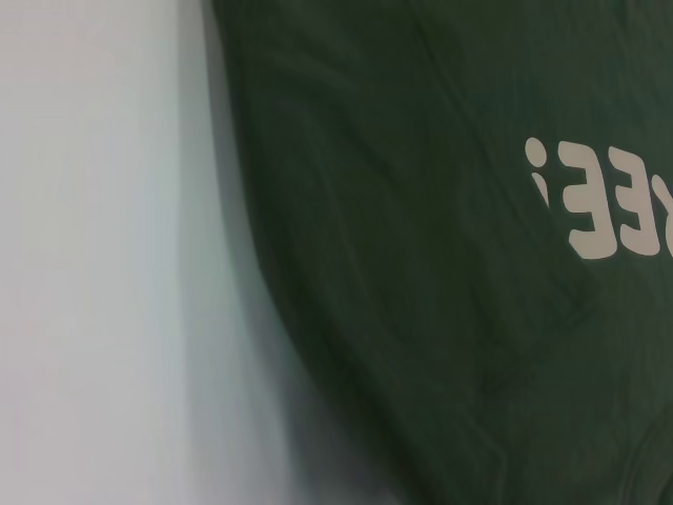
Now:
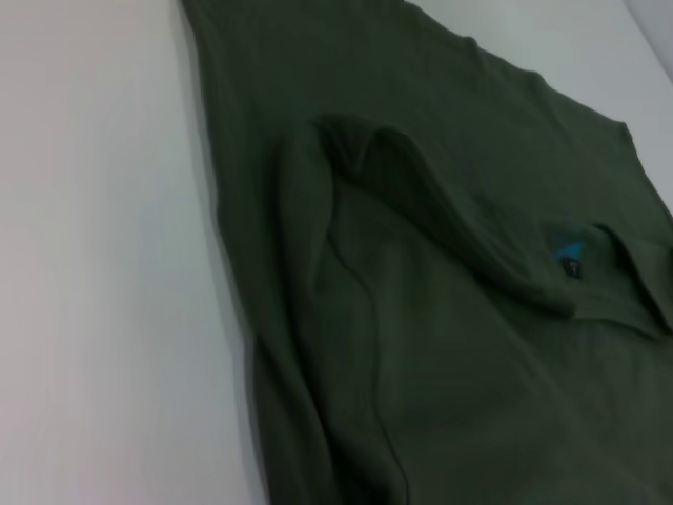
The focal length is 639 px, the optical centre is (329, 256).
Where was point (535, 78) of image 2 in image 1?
out of view
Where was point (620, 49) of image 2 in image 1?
out of view
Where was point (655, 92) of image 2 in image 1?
out of view
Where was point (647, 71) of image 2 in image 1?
out of view
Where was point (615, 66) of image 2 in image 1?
out of view
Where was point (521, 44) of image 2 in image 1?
out of view
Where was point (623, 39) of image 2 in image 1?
out of view
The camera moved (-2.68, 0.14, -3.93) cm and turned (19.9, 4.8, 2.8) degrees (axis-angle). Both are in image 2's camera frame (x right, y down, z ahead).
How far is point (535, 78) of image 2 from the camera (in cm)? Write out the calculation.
Same point in image 1: out of view, so can't triangulate
Depth by eye ≈ 56.7 cm
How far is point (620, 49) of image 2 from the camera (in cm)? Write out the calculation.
Same point in image 1: out of view, so can't triangulate
Depth by eye ≈ 84.7 cm
